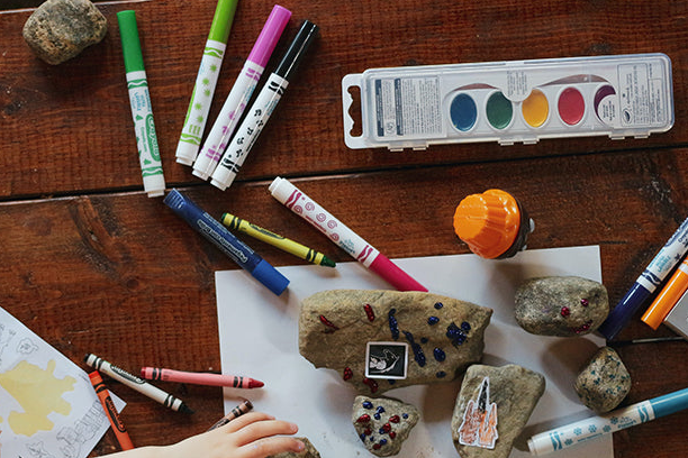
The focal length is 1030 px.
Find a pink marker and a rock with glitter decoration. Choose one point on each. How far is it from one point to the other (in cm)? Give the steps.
Pink marker: at (241, 93), depth ≈ 73.1 cm
Rock with glitter decoration: at (390, 337), depth ≈ 72.0 cm
Difference in the image plane ≈ 20.2 cm
Depth difference = 73.1 - 72.0 = 1.1 cm
Straight-line distance = √(difference in the image plane² + depth difference²) = √(20.2² + 1.1²) = 20.2 cm
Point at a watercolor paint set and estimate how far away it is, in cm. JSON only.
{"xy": [510, 101], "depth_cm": 72.2}
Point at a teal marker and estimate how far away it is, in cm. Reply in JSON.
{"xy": [141, 107], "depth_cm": 73.3}
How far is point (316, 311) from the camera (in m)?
0.715
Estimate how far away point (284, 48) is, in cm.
73.8
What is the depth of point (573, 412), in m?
0.736
